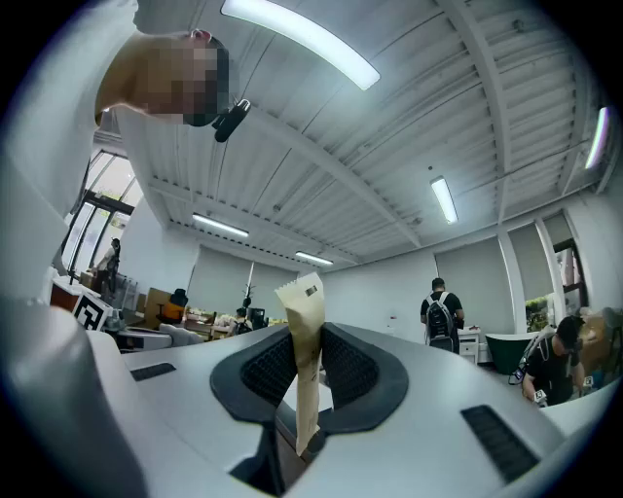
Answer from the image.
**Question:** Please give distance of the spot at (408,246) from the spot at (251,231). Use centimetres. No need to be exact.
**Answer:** 394 cm.

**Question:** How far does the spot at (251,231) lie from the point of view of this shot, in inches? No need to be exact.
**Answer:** 139 in.

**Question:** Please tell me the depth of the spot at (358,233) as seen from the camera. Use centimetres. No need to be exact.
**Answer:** 316 cm.

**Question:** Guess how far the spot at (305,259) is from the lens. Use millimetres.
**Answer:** 5008 mm.

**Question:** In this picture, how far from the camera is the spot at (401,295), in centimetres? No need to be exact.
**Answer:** 322 cm.

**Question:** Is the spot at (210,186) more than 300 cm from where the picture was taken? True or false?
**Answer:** False.

